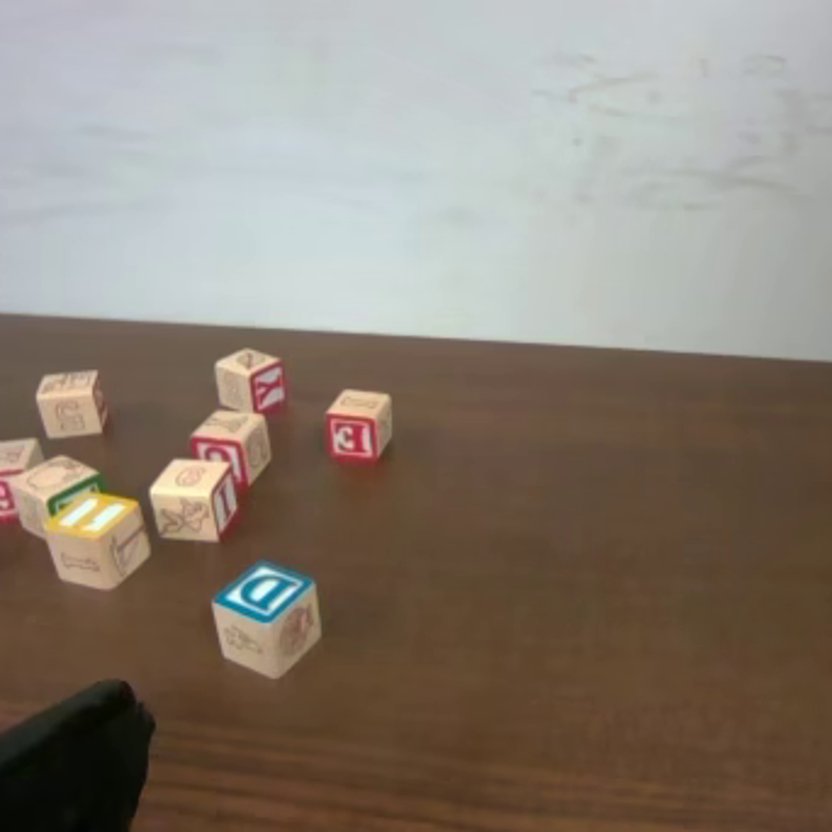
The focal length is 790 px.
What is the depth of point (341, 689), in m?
0.316
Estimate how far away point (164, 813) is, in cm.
26.6
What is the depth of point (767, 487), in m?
0.460
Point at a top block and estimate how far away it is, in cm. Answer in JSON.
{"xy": [249, 373], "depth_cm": 49.5}
